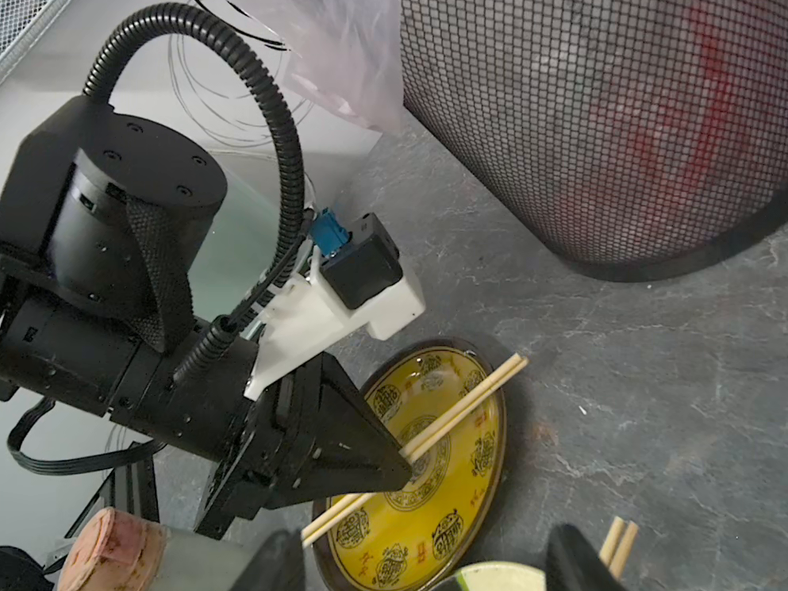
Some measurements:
Q: teleop check: sideways distance from claw to the stick near (445,424) in m?
A: right by 0.011 m
Q: what's the side-to-side gap from the fingers to the yellow patterned dish near (392,550)
(in m)
A: left by 0.018 m
Q: how much further does the gripper need to advance to be level with the stick near (445,424)
(in m)
A: 0.160 m
